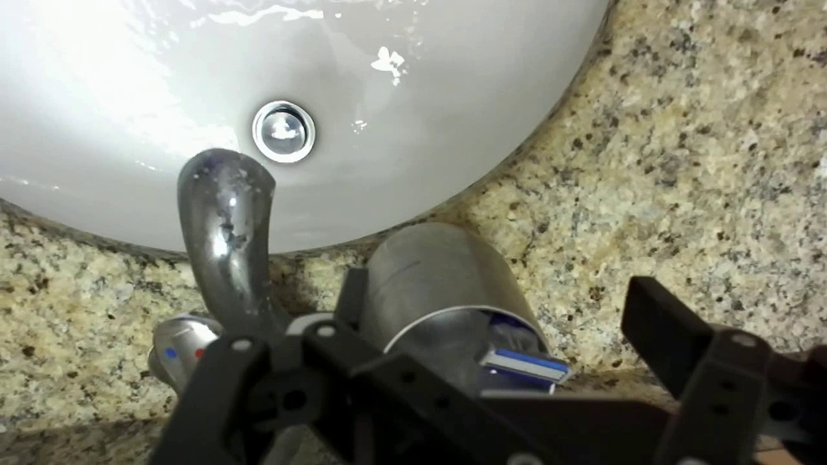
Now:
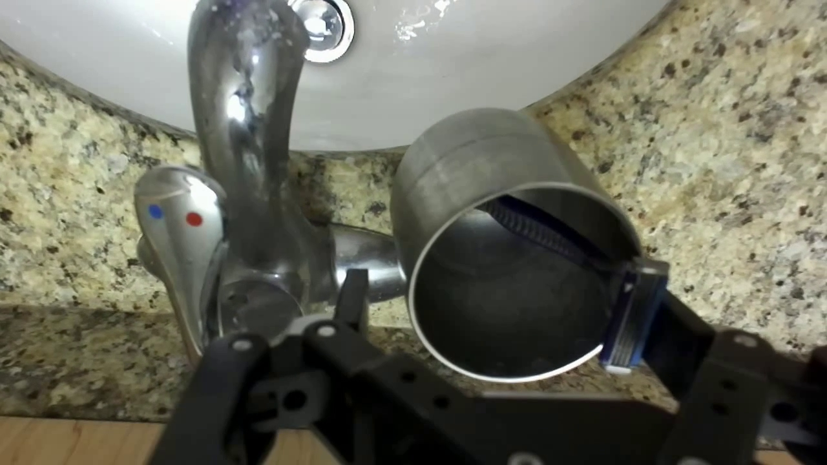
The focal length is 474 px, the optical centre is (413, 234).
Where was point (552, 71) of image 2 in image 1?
[485, 153]
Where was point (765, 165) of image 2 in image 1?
[677, 205]
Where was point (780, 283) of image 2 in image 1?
[720, 299]
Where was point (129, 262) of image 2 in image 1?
[142, 374]
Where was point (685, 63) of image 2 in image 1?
[588, 136]
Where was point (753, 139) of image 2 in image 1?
[661, 186]
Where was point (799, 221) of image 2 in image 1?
[720, 244]
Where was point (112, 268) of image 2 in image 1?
[127, 383]
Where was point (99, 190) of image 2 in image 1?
[110, 316]
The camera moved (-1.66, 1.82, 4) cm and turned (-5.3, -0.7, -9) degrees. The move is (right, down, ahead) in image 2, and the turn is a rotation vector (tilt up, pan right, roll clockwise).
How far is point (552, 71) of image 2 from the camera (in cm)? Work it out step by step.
In image 1: (485, 153)
Lens distortion: small
With the camera's turn undone = (485, 153) rotated by (5.3, 0.7, 9) degrees = (508, 120)
Parallax in y = 120 − 71 = 49 px
Pixels from centre = 120 − 234 = -114 px
Depth = (focal length × move down − pixels from centre × move ahead) ÷ parallax = (474 × 1.82 − (-114) × 4) ÷ 49 = (862.68 − (-456)) ÷ 49 = 1318.68 ÷ 49 = 26.9 cm
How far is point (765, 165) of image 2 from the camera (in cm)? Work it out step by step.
In image 1: (677, 205)
Lens distortion: small
With the camera's turn undone = (677, 205) rotated by (5.3, 0.7, 9) degrees = (691, 203)
Parallax in x = 691 − 765 = -74 px
Pixels from centre = 691 − 413 = 278 px
Depth = (focal length × move right − pixels from centre × move ahead) ÷ parallax = (474 × (-1.66) − 278 × 4) ÷ (-74) = (-786.84 − 1112) ÷ (-74) = -1898.84 ÷ (-74) = 25.7 cm
